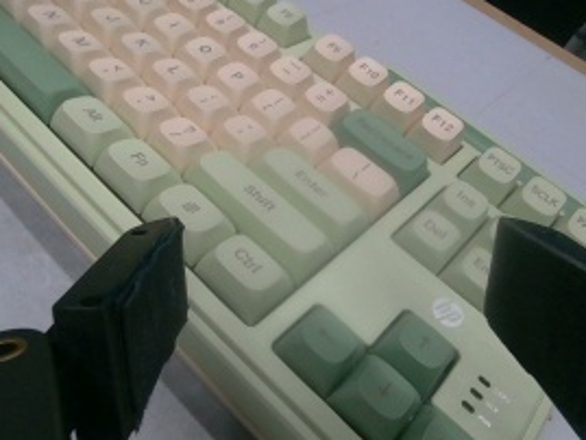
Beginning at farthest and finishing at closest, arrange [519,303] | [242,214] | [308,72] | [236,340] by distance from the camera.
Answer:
[308,72], [242,214], [236,340], [519,303]

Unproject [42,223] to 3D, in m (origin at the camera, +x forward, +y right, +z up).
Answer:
(0.153, -0.081, -0.001)

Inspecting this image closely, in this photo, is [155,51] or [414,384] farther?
[155,51]

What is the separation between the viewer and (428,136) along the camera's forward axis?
182 mm

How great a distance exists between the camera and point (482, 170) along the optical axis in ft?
0.572

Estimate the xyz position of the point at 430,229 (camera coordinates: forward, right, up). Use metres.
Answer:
(0.153, 0.045, -0.003)

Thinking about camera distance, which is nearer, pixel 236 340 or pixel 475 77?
pixel 236 340

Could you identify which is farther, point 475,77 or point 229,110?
point 475,77

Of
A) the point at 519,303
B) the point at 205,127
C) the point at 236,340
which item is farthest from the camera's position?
the point at 205,127

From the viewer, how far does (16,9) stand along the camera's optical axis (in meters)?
0.178

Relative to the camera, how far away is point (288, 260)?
0.443 feet

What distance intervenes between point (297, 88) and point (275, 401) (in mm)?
118

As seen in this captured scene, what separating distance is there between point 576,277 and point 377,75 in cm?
13.9

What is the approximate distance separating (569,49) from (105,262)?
1688 mm

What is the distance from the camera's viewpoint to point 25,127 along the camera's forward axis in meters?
0.150

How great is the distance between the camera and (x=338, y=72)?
0.653 ft

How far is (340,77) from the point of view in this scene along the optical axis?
199 millimetres

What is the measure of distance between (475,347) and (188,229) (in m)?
0.089

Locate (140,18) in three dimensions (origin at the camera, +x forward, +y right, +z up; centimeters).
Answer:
(19.5, -6.2, 8.2)

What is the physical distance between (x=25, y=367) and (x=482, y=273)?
0.127 metres

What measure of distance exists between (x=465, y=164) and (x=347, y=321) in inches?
3.60

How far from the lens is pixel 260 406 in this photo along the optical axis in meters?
0.115

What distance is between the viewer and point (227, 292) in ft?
0.415
